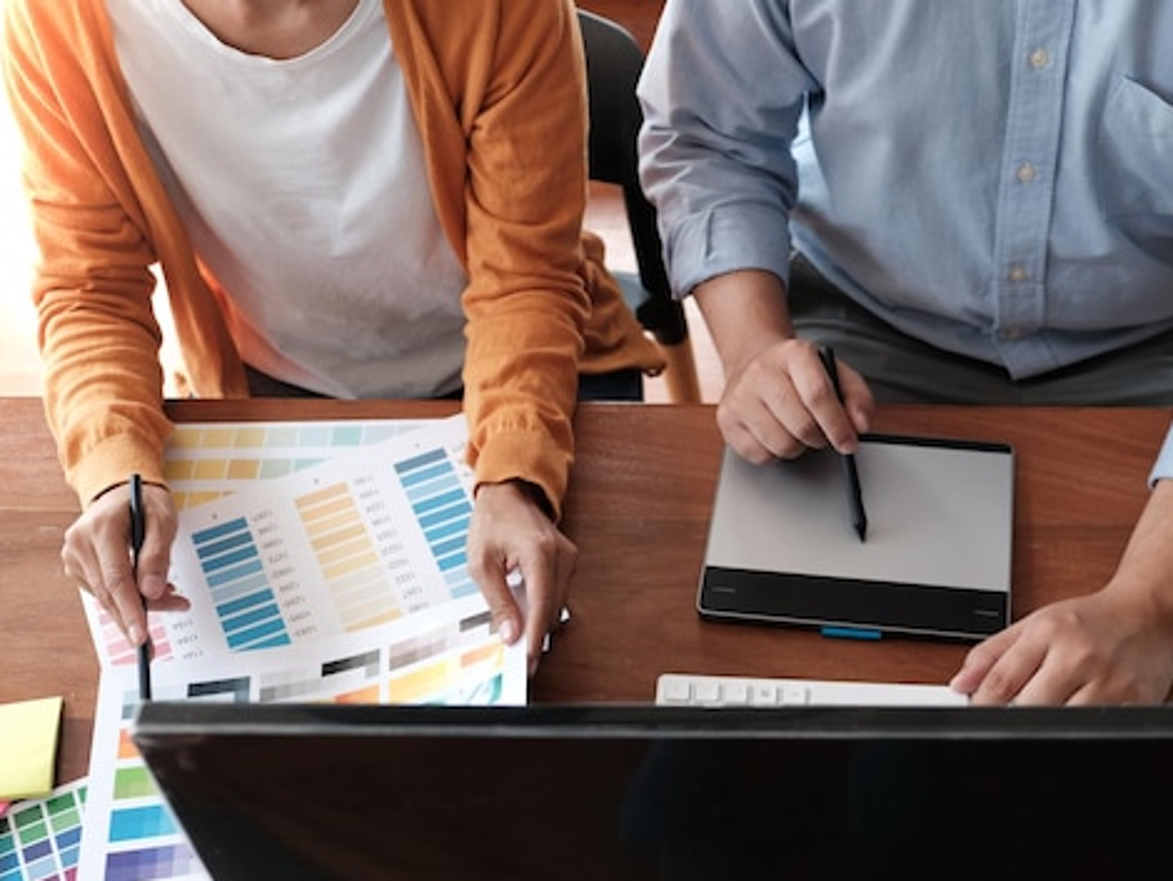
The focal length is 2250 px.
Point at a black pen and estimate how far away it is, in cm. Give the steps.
Position in the image: (143, 600)
Edge pixels: (136, 475), (146, 700)
Apparent size = sqrt((146 - 136)**2 + (700 - 475)**2) = 225 px
True size ~ 14.2 cm
Distance from the camera = focal length * true size / apparent size = 2250 * 14.2 / 225 = 142.0 cm
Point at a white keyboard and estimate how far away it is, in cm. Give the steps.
Position in the image: (797, 692)
Edge pixels: (660, 690), (967, 700)
Apparent size = sqrt((967 - 660)**2 + (700 - 690)**2) = 307 px
True size ~ 19.2 cm
Distance from the camera = focal length * true size / apparent size = 2250 * 19.2 / 307 = 140.7 cm
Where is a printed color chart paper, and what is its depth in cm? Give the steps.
Position in the image: (318, 547)
Edge pixels: (98, 647), (472, 477)
Apparent size = sqrt((472 - 98)**2 + (647 - 477)**2) = 411 px
True size ~ 27.4 cm
Distance from the camera = focal length * true size / apparent size = 2250 * 27.4 / 411 = 150.0 cm
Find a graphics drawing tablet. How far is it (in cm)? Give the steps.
Position in the image: (879, 570)
Edge pixels: (707, 552), (1012, 527)
Apparent size = sqrt((1012 - 707)**2 + (552 - 527)**2) = 306 px
True size ~ 20.0 cm
Distance from the camera = focal length * true size / apparent size = 2250 * 20.0 / 306 = 147.1 cm
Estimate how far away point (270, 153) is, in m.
1.645
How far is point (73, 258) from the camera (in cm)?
163.7
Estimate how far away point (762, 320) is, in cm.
167.3
